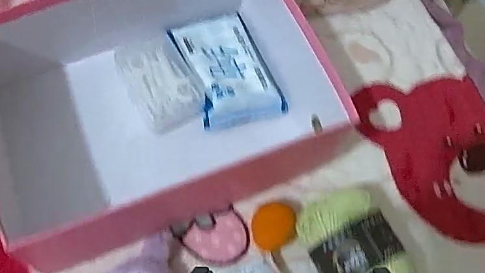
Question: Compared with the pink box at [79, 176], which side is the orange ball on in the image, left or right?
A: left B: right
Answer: B

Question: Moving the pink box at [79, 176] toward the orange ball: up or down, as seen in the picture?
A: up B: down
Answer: B

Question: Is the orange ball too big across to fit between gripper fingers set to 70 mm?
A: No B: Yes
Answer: A

